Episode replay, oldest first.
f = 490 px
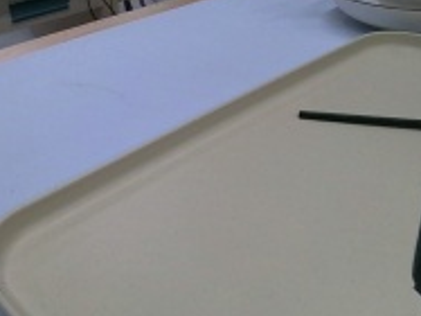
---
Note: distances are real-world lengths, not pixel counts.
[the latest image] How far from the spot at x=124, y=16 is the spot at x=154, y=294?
46.1 centimeters
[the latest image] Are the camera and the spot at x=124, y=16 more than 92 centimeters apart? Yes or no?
no
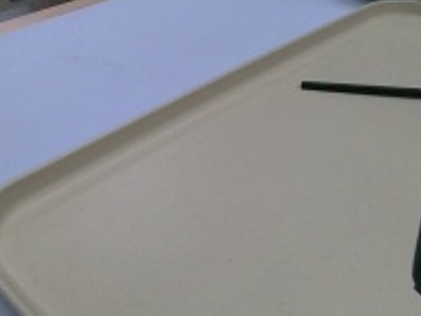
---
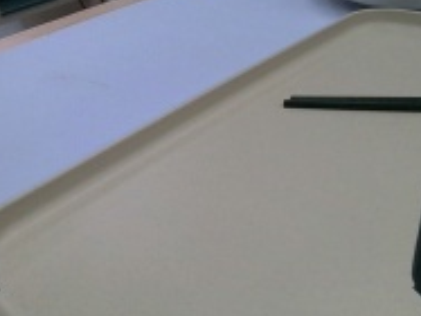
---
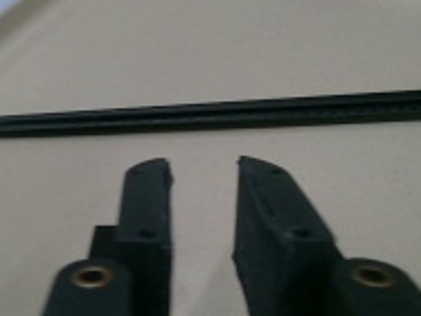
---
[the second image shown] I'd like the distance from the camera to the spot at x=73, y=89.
32.0 centimeters
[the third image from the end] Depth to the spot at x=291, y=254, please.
19.4 centimeters
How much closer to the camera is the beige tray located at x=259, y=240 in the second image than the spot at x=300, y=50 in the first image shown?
22.6 centimeters
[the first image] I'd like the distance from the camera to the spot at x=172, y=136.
28.3 centimeters
